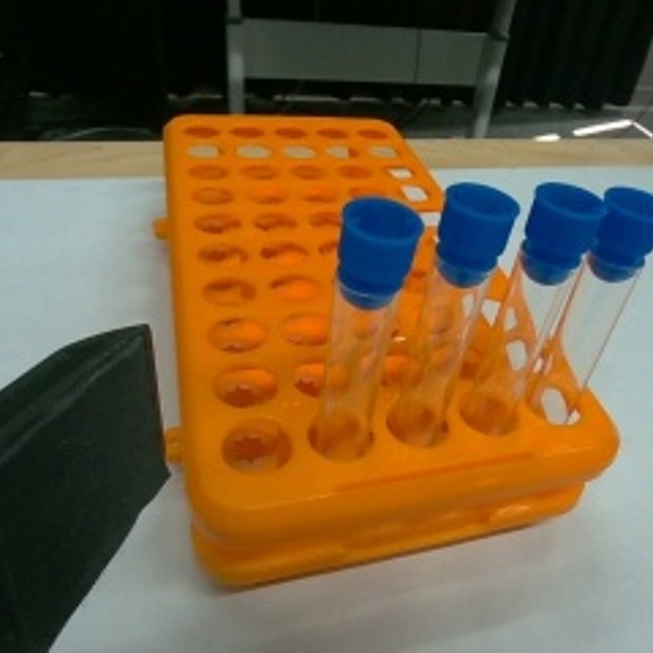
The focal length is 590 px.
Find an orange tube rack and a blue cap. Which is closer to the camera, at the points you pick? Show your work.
Orange tube rack: at (300, 512), depth ≈ 14.6 cm
Blue cap: at (382, 232), depth ≈ 12.0 cm
Comparison: 12.0 < 14.6
Closer: blue cap
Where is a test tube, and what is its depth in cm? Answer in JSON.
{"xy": [482, 210], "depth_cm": 12.4}
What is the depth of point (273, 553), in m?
0.159
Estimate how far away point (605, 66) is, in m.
2.426
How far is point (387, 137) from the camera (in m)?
0.330
